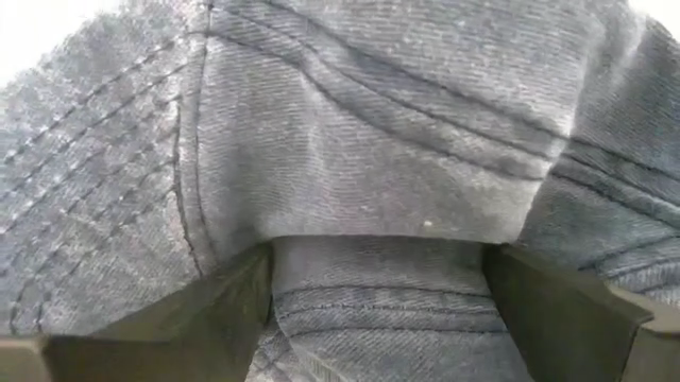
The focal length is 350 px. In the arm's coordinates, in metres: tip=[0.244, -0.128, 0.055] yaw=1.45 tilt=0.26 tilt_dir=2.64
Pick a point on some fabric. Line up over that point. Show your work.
Fabric: at (384, 133)
Where the gripper would land: (374, 254)
Gap right in the picture ≈ -0.002 m
Gap up in the picture ≈ 0.036 m
Picture right, in the arm's axes = (cos(yaw), sin(yaw)) = (cos(1.45), sin(1.45)) = (0.121, 0.993)
Picture up, in the arm's axes = (-sin(yaw), cos(yaw)) = (-0.993, 0.121)
Move = gap right × picture right + gap up × picture up = -0.002 × (0.121, 0.993) + 0.036 × (-0.993, 0.121) = (-0.036, 0.002) m
Target = tip + move = (0.244, -0.128) + (-0.036, 0.002) = (0.208, -0.126) m
Distance to move = √((-0.036)² + 0.002²) = 0.036 m
Lined up before the move (within 0.02 m)? 0.036 ≥ 0.02, so no
